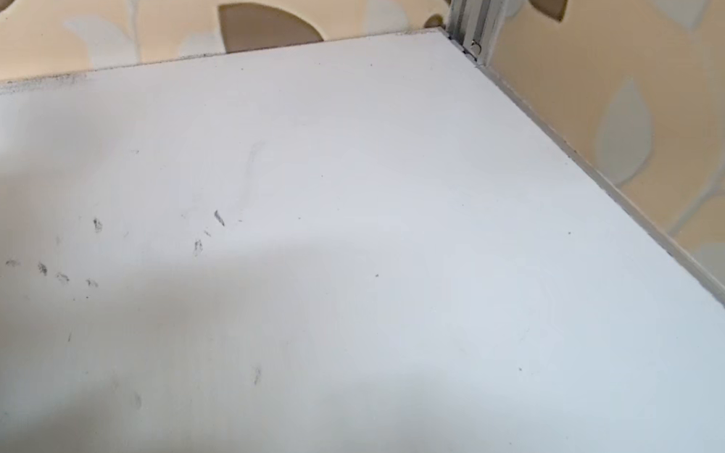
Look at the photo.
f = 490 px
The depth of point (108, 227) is 0.259 meters.
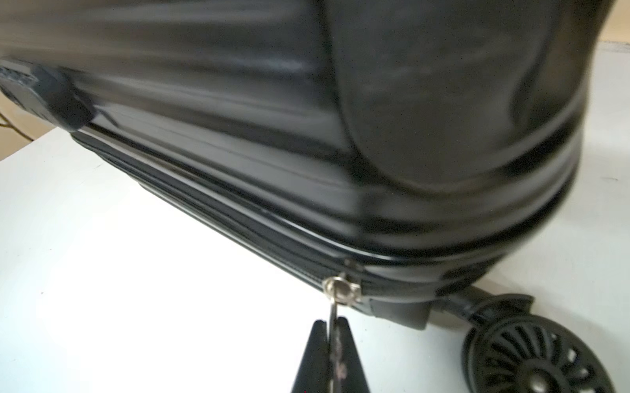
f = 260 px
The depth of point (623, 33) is 0.301 meters.
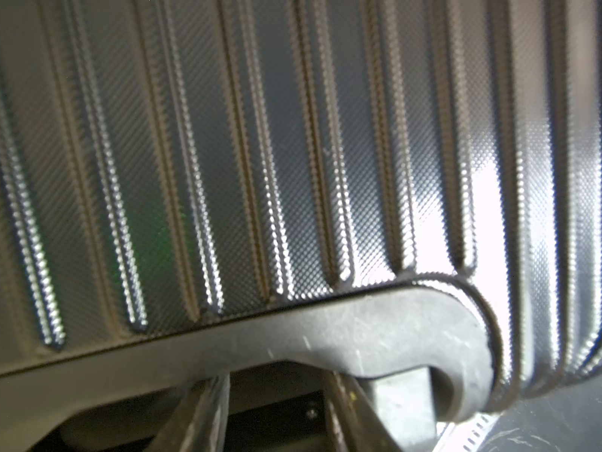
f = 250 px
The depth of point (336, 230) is 0.076 meters.
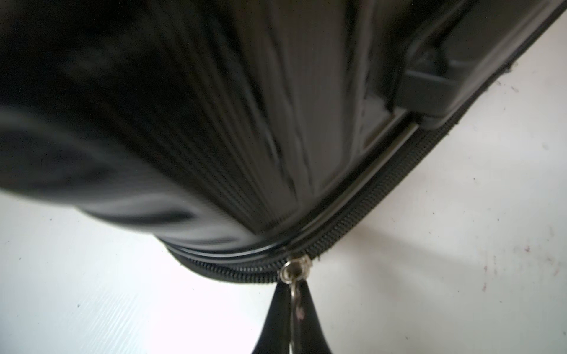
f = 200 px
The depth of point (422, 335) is 0.142 meters.
